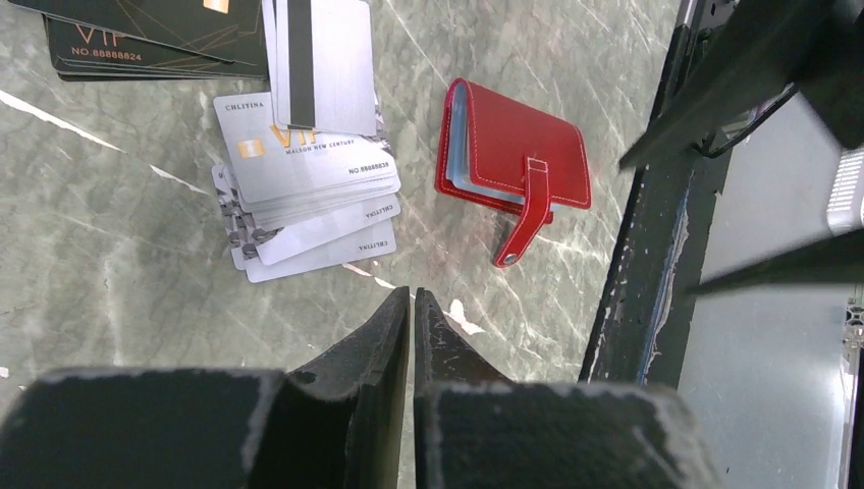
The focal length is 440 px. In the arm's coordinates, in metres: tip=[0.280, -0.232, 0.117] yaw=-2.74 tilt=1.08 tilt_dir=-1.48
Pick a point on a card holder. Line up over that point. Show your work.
Card holder: at (511, 150)
Going straight down, the gripper lands at: (323, 297)
Offset right in the image ≈ 0.108 m
Offset up in the image ≈ 0.093 m
Image right, in the arm's axes = (cos(yaw), sin(yaw)) = (cos(-2.74), sin(-2.74)) = (-0.920, -0.391)
Image up, in the arm's axes = (-sin(yaw), cos(yaw)) = (0.391, -0.920)
Move = offset right · image right + offset up · image up = 0.108 · (-0.920, -0.391) + 0.093 · (0.391, -0.920) = (-0.063, -0.128) m
New position = tip + move = (0.280, -0.232) + (-0.063, -0.128) = (0.217, -0.360) m
Distance to move = √((-0.063)² + (-0.128)²) = 0.143 m
Lined up to begin with (within 0.02 m)? 0.143 ≥ 0.02, so no
